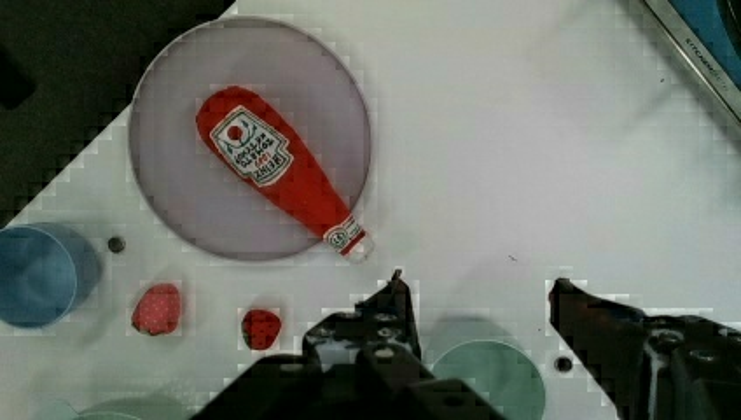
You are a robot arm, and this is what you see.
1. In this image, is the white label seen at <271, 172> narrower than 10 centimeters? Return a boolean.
True
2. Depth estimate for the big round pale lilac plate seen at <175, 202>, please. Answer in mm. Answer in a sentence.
The big round pale lilac plate seen at <175, 202> has a depth from the camera of 549 millimeters.
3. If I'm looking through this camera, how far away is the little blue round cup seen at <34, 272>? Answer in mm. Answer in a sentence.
The little blue round cup seen at <34, 272> appears at a camera distance of 538 millimeters.
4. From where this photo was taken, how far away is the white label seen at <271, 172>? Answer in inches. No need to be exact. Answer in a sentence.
The z-distance from the camera to the white label seen at <271, 172> is 20 inches.
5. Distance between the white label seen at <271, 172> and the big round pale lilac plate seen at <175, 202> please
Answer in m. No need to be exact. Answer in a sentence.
As the crow flies, the white label seen at <271, 172> to the big round pale lilac plate seen at <175, 202> is 0.11 meters.
